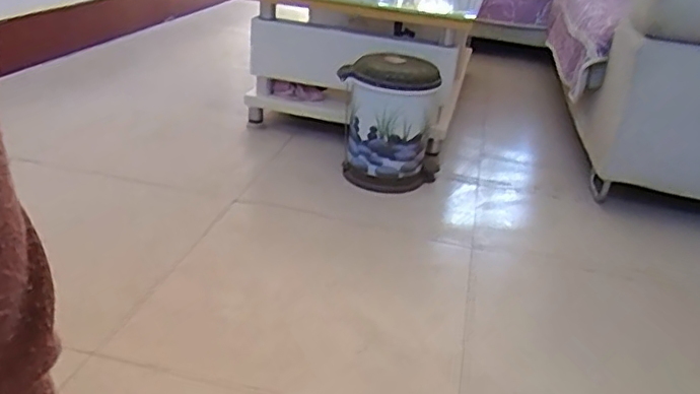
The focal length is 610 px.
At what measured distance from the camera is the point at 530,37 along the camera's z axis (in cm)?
260.3

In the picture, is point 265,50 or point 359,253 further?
point 265,50

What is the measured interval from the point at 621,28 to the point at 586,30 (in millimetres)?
199

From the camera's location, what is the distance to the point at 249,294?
48.37 inches

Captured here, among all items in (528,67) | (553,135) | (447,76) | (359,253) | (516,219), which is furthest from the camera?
(528,67)

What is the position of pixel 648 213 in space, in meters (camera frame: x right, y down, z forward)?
(0.797, 0.045, 1.629)

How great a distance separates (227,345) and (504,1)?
2.159 meters

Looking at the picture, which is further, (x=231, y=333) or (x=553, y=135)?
(x=553, y=135)

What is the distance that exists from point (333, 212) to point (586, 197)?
2.347ft

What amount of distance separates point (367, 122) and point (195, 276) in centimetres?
57.2

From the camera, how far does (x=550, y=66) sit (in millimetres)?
2461

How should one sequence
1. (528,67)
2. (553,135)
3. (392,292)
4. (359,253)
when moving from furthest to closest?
(528,67) → (553,135) → (359,253) → (392,292)

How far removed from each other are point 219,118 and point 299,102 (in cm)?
88.8

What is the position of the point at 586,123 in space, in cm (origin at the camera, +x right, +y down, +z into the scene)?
(68.3, -21.2, 176.2)

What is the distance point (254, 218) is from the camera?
1.561m

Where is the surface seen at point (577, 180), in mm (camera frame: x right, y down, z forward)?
(658, -48, 1766)

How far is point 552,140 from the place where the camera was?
6.911 ft

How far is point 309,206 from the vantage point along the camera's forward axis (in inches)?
64.09

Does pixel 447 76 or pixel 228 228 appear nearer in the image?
pixel 228 228

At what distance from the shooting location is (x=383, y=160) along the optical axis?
1.550m

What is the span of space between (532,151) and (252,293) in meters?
1.352

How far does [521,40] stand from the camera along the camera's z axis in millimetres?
2696

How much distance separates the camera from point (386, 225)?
4.962 feet
